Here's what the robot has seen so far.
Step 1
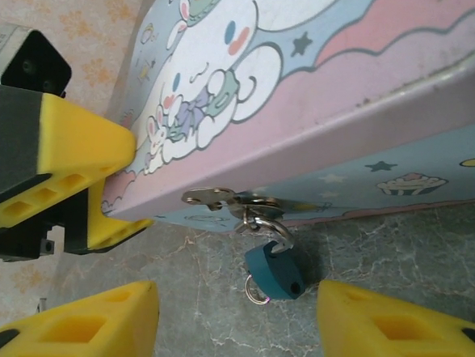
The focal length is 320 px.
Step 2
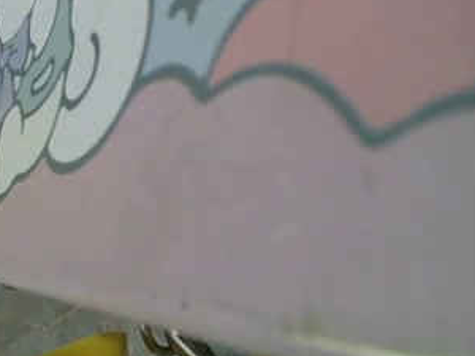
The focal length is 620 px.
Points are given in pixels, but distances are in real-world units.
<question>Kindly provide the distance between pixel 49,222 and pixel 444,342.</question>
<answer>1.4 inches</answer>
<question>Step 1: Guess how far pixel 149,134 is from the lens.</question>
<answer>5.2 inches</answer>
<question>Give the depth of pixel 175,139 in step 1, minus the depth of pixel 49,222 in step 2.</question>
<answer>2.2 inches</answer>
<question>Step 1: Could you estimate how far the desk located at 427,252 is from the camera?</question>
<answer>4.2 inches</answer>
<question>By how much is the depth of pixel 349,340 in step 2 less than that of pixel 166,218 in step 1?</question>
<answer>4.4 inches</answer>
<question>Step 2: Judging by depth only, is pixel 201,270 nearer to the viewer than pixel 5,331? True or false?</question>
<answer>true</answer>
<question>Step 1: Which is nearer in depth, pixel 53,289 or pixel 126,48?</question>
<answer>pixel 53,289</answer>
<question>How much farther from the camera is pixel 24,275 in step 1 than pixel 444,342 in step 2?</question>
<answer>22.6 inches</answer>
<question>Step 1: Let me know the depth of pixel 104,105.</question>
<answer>25.9 inches</answer>
